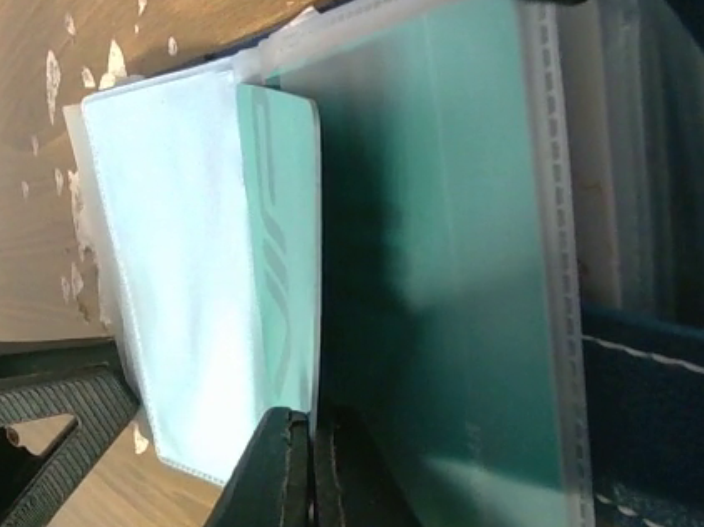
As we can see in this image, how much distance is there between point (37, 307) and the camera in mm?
299

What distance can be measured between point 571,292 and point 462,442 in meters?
0.027

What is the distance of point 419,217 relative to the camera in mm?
86

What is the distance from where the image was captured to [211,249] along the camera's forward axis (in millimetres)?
133

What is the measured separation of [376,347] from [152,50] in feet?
0.332

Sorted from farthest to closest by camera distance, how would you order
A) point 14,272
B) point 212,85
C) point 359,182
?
1. point 14,272
2. point 212,85
3. point 359,182

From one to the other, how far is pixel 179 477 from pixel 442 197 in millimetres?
156

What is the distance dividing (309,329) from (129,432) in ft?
0.551

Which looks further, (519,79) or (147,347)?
(147,347)

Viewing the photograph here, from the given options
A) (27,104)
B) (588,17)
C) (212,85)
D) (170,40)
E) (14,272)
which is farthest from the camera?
(14,272)

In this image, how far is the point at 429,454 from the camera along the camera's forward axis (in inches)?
3.68

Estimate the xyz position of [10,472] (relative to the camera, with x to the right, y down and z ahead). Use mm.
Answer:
(-97, 59, 182)

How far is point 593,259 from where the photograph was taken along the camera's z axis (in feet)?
0.234

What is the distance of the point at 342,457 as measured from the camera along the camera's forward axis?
7.8 cm

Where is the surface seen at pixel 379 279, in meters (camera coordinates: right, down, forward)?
(0.004, 0.002, 0.094)

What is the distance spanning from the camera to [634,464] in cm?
7.2

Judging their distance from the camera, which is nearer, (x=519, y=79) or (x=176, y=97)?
(x=519, y=79)

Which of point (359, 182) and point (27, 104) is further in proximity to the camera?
point (27, 104)

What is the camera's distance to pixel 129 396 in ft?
0.570

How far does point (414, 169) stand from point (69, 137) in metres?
0.169

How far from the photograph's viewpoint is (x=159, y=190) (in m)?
0.139

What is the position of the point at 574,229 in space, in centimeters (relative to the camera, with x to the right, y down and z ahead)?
(2.4, -0.4, 7.1)

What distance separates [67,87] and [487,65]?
175 millimetres
